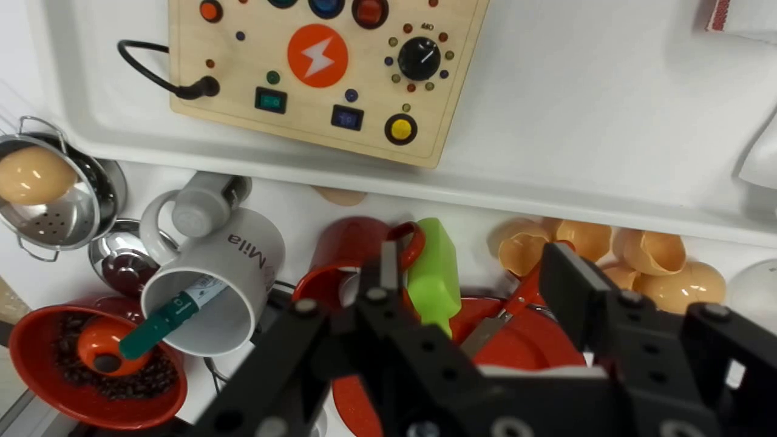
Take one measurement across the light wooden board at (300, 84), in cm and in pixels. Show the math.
Actual span: about 18.6 cm
Edges: (157, 84), (463, 84)
Span in pixels = 463 - 157 = 306 px
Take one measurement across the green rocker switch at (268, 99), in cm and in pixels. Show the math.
Actual span: about 2.1 cm
Edges: (255, 97), (285, 103)
Span in pixels = sqrt((285 - 255)^2 + (103 - 97)^2) = 31 px
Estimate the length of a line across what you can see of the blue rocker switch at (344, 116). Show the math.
Actual span: about 2.1 cm
Edges: (332, 114), (361, 121)
Span in pixels = sqrt((361 - 332)^2 + (121 - 114)^2) = 30 px
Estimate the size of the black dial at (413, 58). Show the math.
Actual span: about 2.7 cm
Edges: (398, 58), (441, 58)
Span in pixels = 441 - 398 = 43 px
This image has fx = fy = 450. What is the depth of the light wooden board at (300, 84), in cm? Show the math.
Distance from the camera = focal length * actual span / span in pixels = 450 * 18.6 / 306 = 27.4 cm
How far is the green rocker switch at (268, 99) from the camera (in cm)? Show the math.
Distance from the camera = focal length * actual span / span in pixels = 450 * 2.1 / 31 = 30.5 cm
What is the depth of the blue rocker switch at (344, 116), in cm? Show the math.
Distance from the camera = focal length * actual span / span in pixels = 450 * 2.1 / 30 = 31.5 cm
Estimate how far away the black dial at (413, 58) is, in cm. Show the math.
Distance from the camera = focal length * actual span / span in pixels = 450 * 2.7 / 43 = 28.3 cm
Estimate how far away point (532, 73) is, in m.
0.310
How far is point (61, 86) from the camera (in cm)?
31.3
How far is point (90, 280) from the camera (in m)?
0.426
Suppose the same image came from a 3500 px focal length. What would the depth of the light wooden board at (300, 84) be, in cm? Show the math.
Distance from the camera = focal length * actual span / span in pixels = 3500 * 18.6 / 306 = 212.7 cm
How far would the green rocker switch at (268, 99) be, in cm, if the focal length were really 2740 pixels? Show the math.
Distance from the camera = focal length * actual span / span in pixels = 2740 * 2.1 / 31 = 185.6 cm
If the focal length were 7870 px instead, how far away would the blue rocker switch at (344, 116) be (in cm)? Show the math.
Distance from the camera = focal length * actual span / span in pixels = 7870 * 2.1 / 30 = 550.9 cm
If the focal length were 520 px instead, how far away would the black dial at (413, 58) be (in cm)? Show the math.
Distance from the camera = focal length * actual span / span in pixels = 520 * 2.7 / 43 = 32.7 cm
